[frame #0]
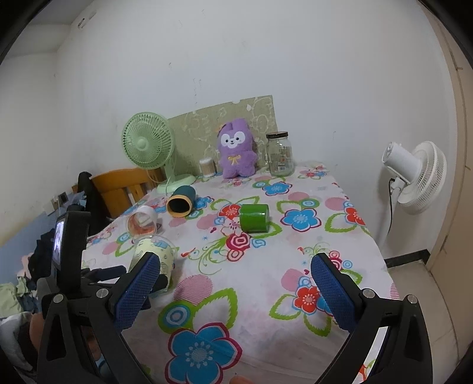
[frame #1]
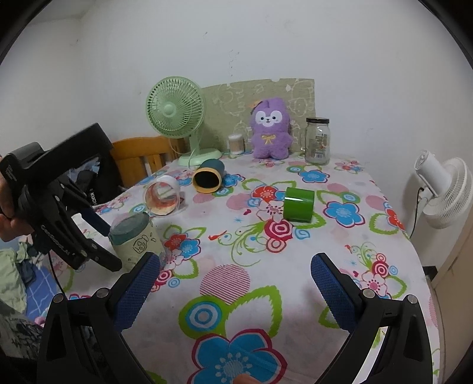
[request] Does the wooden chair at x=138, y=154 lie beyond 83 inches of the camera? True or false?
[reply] False.
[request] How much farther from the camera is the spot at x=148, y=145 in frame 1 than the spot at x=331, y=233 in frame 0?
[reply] 21.1 inches.
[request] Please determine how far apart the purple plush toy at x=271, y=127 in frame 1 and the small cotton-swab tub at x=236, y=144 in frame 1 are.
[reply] About 6.6 inches.
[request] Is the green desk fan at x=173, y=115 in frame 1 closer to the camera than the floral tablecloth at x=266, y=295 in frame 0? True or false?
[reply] False.
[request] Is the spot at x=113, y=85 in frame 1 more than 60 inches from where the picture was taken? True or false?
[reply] False.
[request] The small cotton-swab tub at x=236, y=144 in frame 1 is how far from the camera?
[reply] About 26.4 inches.
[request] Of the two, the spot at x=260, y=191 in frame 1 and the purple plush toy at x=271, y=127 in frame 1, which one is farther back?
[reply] The purple plush toy at x=271, y=127 in frame 1.
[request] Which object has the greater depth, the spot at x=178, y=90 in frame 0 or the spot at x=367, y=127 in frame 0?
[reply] The spot at x=178, y=90 in frame 0.
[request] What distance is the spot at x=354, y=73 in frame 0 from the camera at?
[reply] About 18.1 inches.
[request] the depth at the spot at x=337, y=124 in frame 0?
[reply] About 22.7 inches.
